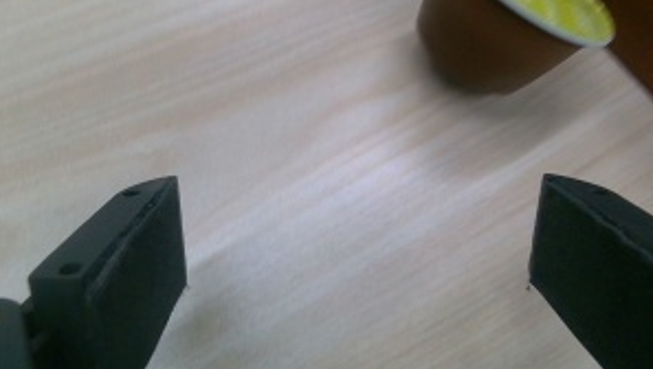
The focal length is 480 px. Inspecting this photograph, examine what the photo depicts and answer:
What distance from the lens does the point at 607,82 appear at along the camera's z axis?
0.162 m

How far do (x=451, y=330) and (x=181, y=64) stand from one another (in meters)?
0.112

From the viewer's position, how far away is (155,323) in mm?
81

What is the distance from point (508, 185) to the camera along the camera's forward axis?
0.475ft

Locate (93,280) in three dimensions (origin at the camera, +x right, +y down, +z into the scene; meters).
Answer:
(-0.031, 0.013, 0.063)

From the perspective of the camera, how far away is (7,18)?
5.90 inches

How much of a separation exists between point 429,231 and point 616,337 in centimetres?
6.4

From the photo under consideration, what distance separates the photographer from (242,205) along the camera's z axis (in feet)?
0.441

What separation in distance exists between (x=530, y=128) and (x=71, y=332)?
0.139 meters

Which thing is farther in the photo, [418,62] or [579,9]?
[418,62]

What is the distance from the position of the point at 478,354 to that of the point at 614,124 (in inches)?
3.52

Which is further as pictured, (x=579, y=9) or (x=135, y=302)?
(x=579, y=9)

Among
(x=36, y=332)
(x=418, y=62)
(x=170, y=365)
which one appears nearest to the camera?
(x=36, y=332)

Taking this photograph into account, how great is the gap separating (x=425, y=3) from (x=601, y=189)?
8.0cm

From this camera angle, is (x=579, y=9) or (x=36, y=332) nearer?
(x=36, y=332)

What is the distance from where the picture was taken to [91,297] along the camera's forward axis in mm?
61

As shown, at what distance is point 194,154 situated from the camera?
0.139m

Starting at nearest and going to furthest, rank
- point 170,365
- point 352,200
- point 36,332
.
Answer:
point 36,332
point 170,365
point 352,200

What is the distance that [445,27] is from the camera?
0.136m

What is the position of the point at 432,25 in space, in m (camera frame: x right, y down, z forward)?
(0.031, -0.047, 0.140)

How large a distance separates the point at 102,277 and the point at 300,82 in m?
0.101

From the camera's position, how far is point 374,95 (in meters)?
0.152

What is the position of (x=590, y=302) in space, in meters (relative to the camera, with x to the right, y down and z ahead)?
(0.044, 0.020, 0.081)
